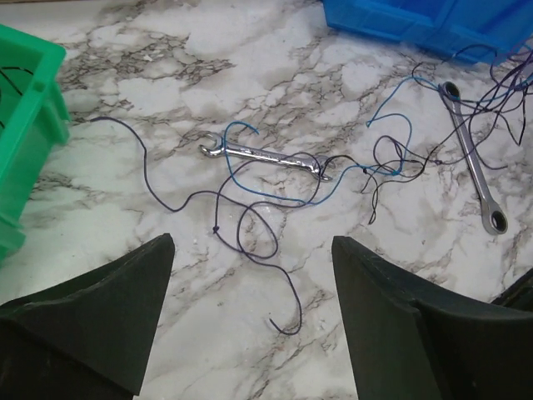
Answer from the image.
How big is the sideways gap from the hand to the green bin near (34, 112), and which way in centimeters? Left: 13.8 centimeters
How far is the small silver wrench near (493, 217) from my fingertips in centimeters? Roughly 43.8 centimeters
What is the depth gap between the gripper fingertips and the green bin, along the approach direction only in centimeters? Roughly 9.0 centimeters
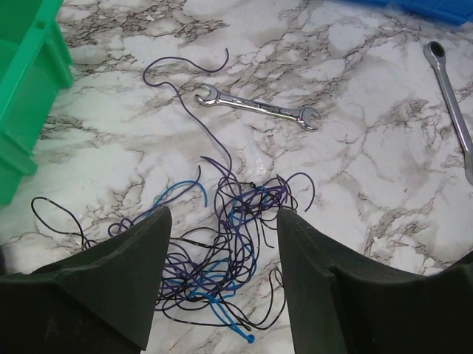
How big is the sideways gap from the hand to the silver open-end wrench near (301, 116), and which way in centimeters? Right: 8.1 centimeters
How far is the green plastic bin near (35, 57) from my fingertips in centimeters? Roughly 17.8 centimeters
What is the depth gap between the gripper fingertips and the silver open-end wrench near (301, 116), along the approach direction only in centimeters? Roughly 19.6 centimeters
